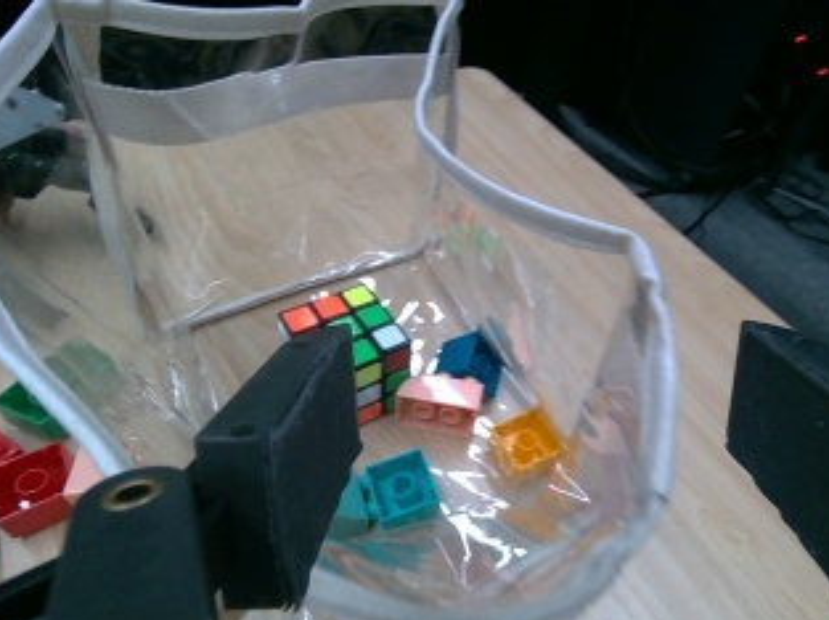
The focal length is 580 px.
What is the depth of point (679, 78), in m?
1.581
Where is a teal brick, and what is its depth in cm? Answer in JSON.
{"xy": [401, 486], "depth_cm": 30.1}
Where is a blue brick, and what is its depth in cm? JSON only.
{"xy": [470, 359], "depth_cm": 34.9}
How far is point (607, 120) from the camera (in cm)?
178.5
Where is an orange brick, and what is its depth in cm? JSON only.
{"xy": [525, 441], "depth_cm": 33.3}
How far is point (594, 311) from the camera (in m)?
0.429
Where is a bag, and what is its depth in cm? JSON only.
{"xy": [644, 306], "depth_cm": 16.5}
